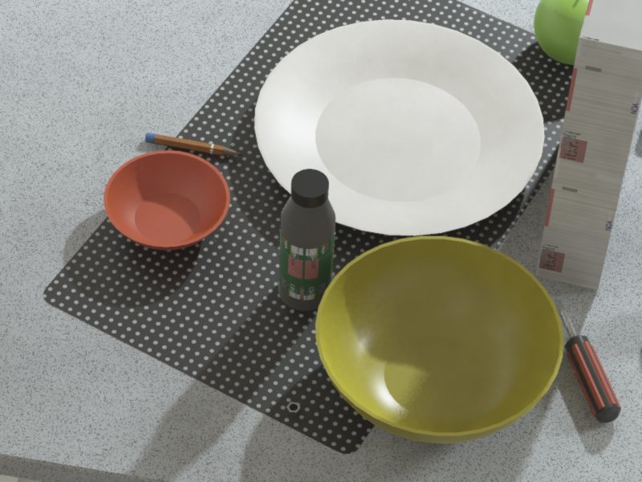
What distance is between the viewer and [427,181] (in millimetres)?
1880

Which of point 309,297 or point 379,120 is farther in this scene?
point 379,120

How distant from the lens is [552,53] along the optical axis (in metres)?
1.954

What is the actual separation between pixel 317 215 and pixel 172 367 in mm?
175

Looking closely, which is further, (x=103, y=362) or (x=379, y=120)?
(x=379, y=120)

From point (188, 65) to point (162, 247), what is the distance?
0.239m

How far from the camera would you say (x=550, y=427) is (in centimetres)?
172.7

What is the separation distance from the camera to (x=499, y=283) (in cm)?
176.5

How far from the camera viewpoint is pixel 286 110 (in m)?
1.913

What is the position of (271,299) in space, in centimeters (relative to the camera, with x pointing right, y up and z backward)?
(-4.1, -4.8, -179.8)

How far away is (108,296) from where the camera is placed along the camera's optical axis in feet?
5.885

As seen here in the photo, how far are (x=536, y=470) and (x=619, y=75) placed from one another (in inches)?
12.59

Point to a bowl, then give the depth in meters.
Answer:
[166, 199], 1.857 meters

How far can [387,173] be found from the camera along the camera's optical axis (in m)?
1.885

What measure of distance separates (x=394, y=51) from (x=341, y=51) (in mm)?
49

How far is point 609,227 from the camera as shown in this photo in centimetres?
175.2

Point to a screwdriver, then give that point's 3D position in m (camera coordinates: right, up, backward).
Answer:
(590,373), at (0.217, -0.106, -1.737)

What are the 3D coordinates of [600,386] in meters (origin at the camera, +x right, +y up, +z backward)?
(0.224, -0.117, -1.728)
